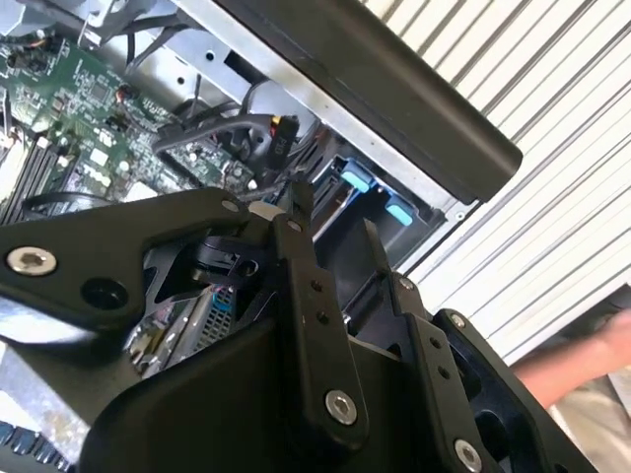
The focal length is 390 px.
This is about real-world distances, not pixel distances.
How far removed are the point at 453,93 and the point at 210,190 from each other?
13.2 centimetres

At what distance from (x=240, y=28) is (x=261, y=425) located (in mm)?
161

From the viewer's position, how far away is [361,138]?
0.19 m

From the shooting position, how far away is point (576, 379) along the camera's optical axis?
0.58m

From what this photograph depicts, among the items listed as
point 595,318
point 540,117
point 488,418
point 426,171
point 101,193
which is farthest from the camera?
point 595,318

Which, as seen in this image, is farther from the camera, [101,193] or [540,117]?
[101,193]

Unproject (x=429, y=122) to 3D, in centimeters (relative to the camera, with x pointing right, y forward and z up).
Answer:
(5.4, 18.2, 5.3)

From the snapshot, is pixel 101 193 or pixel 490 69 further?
pixel 101 193

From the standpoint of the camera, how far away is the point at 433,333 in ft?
0.32

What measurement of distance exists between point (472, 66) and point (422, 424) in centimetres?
33.0

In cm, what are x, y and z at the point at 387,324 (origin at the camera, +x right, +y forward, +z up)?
(2.0, 10.7, -2.4)

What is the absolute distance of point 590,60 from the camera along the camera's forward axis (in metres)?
0.32

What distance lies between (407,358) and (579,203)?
375mm

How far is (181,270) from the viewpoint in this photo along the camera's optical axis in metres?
0.10

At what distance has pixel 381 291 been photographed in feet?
0.39

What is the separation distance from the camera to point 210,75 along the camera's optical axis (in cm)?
24.2

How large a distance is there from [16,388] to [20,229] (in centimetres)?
2.6

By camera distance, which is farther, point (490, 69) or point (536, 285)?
point (536, 285)

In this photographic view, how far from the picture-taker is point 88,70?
0.32 meters

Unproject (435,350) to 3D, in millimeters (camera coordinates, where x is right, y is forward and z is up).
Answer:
(28, 90, -26)

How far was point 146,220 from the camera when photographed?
0.277 feet

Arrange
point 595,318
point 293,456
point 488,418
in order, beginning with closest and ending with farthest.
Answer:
point 293,456 → point 488,418 → point 595,318

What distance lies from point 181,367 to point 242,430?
0.01 metres
